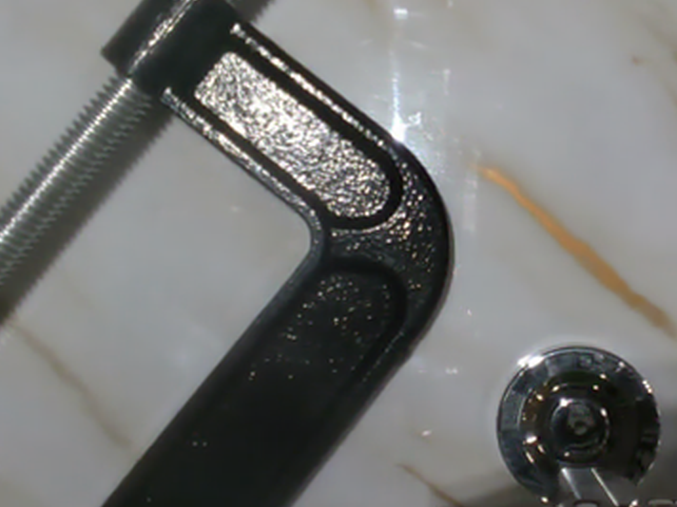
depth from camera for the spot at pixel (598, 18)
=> around 28.8 centimetres
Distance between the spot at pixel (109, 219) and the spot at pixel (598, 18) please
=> around 18.1 centimetres
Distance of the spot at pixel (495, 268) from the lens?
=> around 29.0 centimetres
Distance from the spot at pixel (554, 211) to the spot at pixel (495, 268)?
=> around 2.8 centimetres
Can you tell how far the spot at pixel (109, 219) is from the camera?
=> around 31.0 centimetres
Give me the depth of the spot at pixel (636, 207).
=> around 28.4 centimetres
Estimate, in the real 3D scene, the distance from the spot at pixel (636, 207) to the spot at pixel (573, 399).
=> around 6.9 centimetres
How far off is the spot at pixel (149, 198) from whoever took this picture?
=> around 30.9 centimetres
